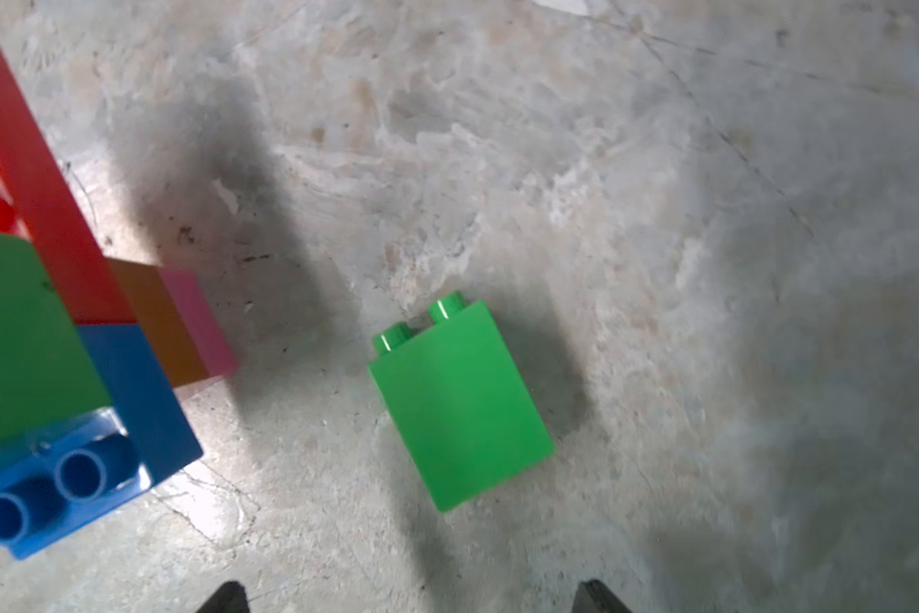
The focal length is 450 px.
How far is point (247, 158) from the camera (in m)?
0.139
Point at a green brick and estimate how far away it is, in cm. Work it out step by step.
Location: (462, 404)
Edges: (423, 329), (499, 483)
Span in the image = √((499 - 423)² + (483 - 329)²) = 172 px
Actual span ≈ 4.0 cm
Distance from the camera = focal length · actual span / span in the image = 450 · 4.0 / 172 = 10.5 cm
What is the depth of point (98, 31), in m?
0.138
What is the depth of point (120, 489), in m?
0.085
